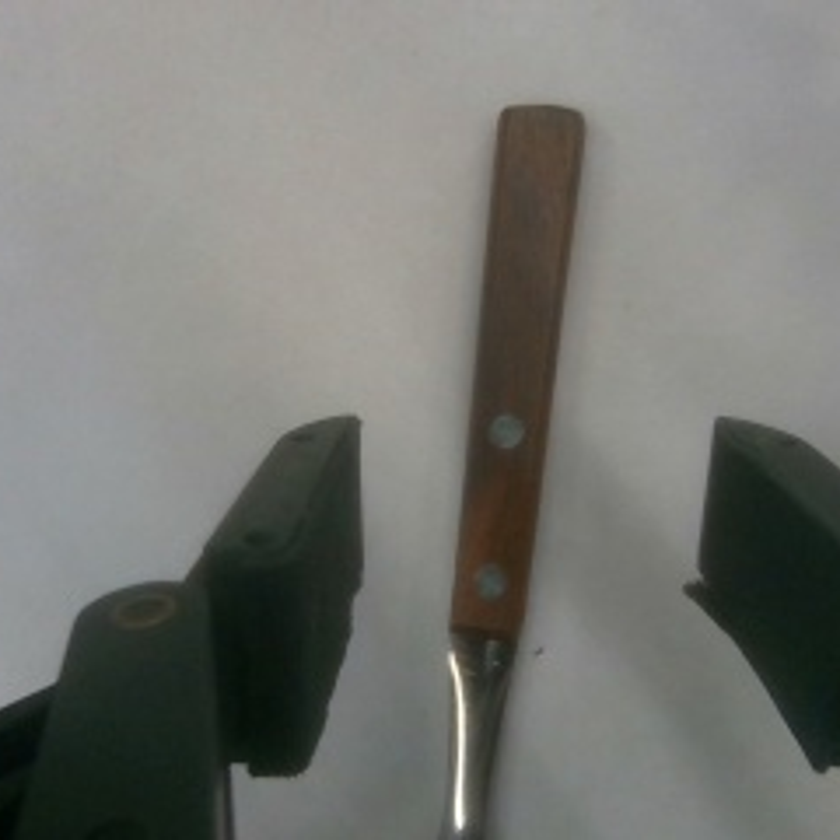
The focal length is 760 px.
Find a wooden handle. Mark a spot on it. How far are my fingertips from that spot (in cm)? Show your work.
Where the fingertips would meet: at (523, 478), depth ≈ 11.2 cm
Wooden handle: at (540, 131), depth ≈ 14.4 cm
Forward = object depth - fingertip depth = 14.4 - 11.2 = 3.2 cm
Right of the fingertips ≈ 0.6 cm
Down from the fingertips ≈ -6.4 cm
Distance = √(forward² + right² + down²) = √(3.2² + 0.6² + (-6.4)²) = 7.2 cm
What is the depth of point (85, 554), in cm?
15.6
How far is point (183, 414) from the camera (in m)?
0.15
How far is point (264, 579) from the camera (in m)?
0.07
